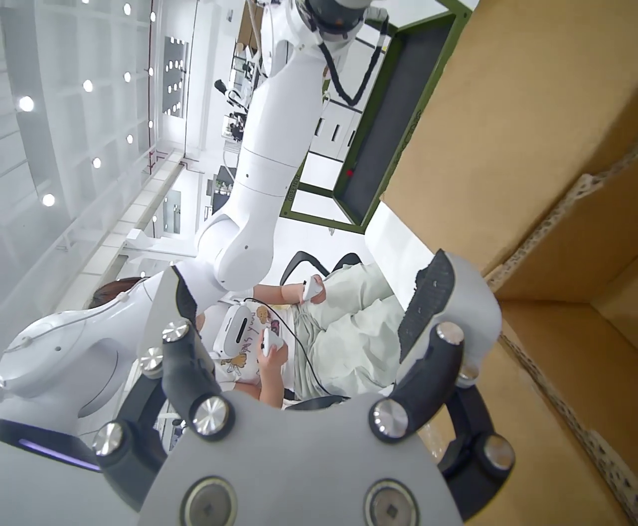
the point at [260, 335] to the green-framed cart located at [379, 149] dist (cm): 78.0
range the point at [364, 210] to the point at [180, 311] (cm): 81.8
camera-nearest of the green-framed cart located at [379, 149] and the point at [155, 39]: green-framed cart located at [379, 149]
